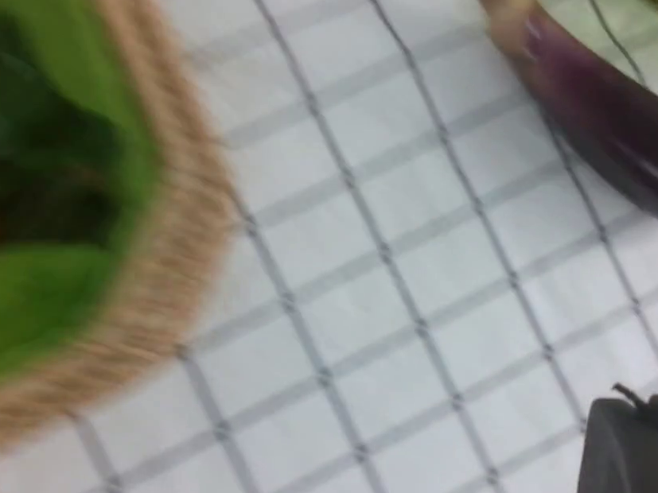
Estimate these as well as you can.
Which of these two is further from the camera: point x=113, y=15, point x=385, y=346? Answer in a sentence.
Point x=385, y=346 sits farther back.
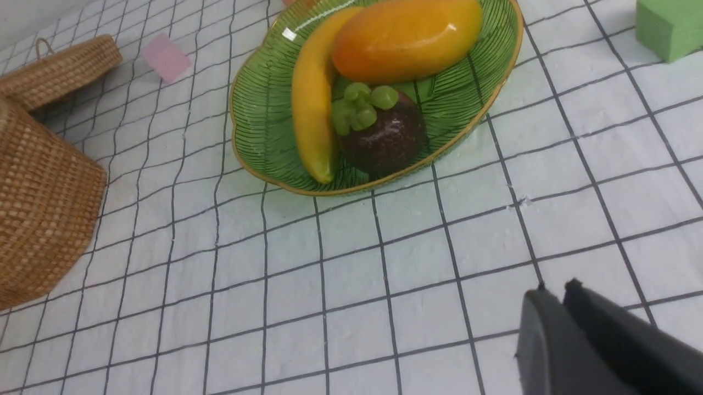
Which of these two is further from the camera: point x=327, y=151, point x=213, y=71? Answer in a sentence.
Point x=213, y=71 sits farther back.
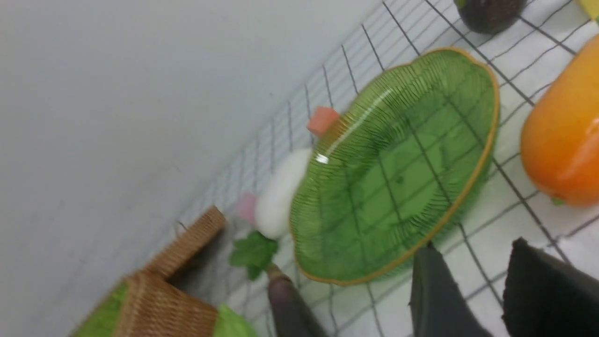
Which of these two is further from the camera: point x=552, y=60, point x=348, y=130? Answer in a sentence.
Point x=348, y=130 sits farther back.
